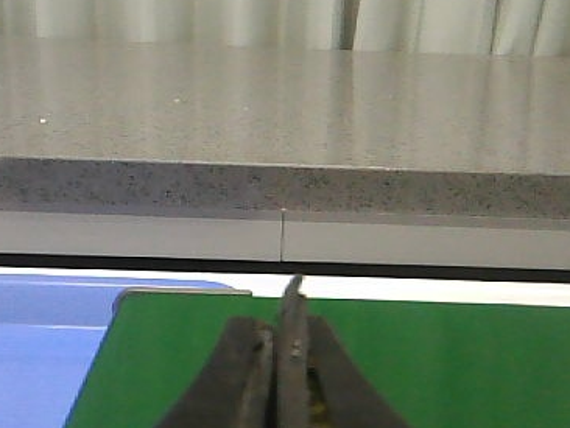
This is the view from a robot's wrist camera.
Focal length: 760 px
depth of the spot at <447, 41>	119.7 centimeters
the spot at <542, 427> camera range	34.5 centimeters
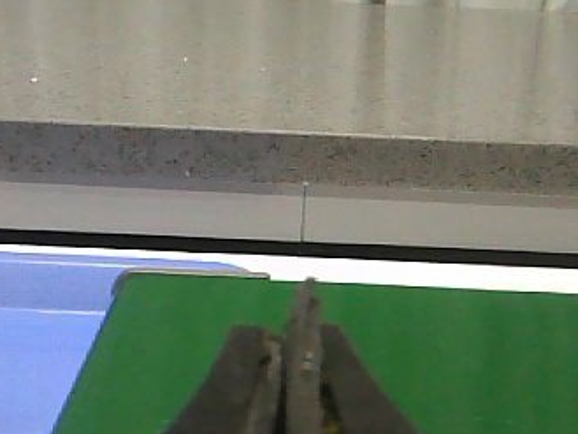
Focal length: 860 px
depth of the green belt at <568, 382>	37.5 centimeters
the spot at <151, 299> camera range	42.4 centimeters
